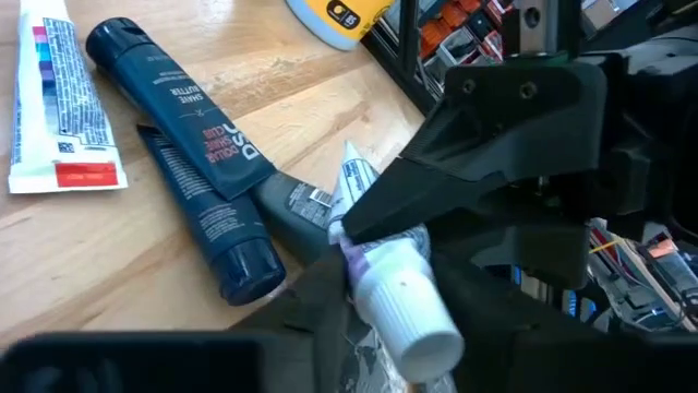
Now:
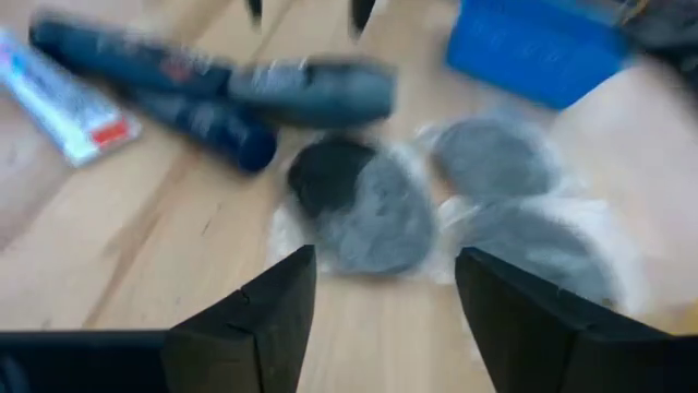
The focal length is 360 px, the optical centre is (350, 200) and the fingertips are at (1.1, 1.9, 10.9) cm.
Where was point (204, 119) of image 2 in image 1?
[219, 224]
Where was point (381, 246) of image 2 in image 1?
out of view
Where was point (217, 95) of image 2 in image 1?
[245, 192]
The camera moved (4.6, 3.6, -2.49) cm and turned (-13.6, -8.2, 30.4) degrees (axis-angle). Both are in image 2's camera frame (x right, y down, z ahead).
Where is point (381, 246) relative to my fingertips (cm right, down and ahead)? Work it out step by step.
In image 1: out of view, so can't triangulate
Estimated depth ≈ 18.6 cm
Right of the camera = (x - centre x) * depth / focal length = (381 - 350) * 18.6 / 360 = 1.6 cm
Down from the camera = (y - centre y) * depth / focal length = (246 - 200) * 18.6 / 360 = 2.4 cm
Offset = (right, down, depth) - fingertips = (1.6, 2.4, 18.6) - (1.1, 1.9, 10.9) = (0.5, 0.5, 7.7) cm
Between the fingers? no
